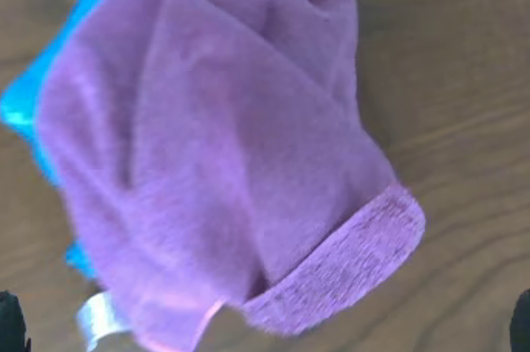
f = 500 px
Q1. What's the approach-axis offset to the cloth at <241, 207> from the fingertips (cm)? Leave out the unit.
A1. 12.1

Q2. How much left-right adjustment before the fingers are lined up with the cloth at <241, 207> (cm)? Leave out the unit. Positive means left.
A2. 0.9

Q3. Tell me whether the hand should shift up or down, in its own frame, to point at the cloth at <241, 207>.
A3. down

